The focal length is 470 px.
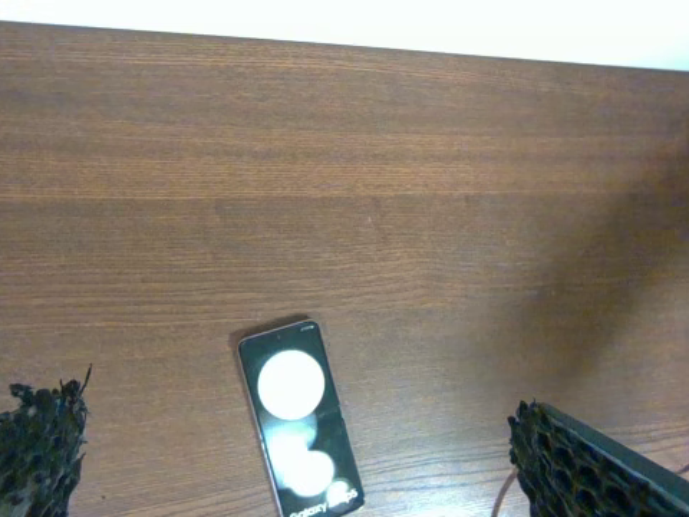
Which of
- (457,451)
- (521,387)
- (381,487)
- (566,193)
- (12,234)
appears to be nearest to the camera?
(12,234)

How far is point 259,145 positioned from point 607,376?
41.9 centimetres

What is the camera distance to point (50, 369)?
33.4 centimetres

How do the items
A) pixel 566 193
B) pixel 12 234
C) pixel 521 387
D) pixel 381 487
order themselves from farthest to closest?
pixel 566 193 > pixel 521 387 > pixel 381 487 > pixel 12 234

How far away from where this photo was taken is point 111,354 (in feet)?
1.15

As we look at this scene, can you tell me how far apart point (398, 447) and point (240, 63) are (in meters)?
0.37

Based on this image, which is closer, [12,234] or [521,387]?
[12,234]

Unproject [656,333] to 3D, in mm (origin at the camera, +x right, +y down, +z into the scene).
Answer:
(334, 81, 524)

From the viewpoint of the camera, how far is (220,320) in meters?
0.38

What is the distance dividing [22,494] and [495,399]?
1.432 ft

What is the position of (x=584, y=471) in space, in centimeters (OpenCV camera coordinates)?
(3.9, 3.5, 7.9)

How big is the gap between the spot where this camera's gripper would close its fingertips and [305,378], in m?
0.30

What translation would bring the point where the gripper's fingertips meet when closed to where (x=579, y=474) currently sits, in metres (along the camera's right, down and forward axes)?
(0.048, 0.002, -0.014)

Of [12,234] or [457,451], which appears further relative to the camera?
[457,451]

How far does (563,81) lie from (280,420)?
0.46m

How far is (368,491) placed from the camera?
0.40 metres

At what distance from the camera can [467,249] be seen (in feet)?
1.52

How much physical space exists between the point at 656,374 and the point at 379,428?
31.9 centimetres

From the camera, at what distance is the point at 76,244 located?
351mm

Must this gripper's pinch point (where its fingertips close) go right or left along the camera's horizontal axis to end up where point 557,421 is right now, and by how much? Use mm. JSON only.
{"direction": "right", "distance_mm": 47}

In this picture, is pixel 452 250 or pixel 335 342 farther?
pixel 452 250

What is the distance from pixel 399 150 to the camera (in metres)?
0.45

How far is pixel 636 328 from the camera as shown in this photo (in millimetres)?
517

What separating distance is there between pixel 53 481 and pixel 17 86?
0.38 metres

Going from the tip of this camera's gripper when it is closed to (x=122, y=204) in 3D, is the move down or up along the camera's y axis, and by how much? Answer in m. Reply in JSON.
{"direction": "up", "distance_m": 0.078}

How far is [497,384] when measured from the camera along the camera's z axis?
0.46m

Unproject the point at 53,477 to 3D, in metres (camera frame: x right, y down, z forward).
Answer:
(-0.053, 0.040, 0.081)
